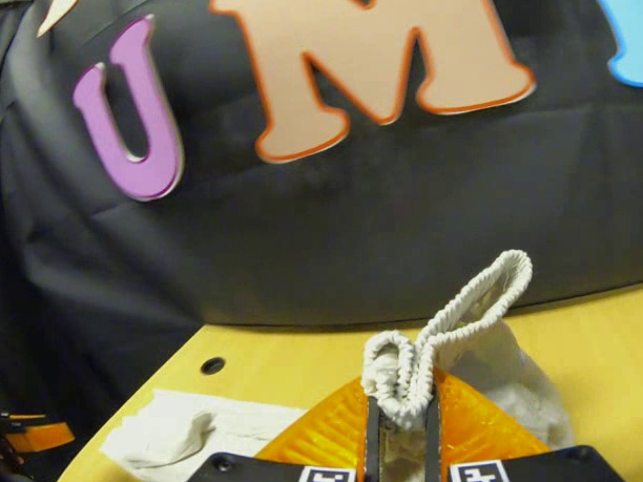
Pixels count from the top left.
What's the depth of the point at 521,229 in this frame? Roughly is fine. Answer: 14 in
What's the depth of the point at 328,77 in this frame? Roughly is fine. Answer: 14 in
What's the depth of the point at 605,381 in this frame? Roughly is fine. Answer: 10 in
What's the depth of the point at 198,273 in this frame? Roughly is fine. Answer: 22 in
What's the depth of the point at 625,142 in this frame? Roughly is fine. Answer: 11 in
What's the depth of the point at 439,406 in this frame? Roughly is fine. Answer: 4 in
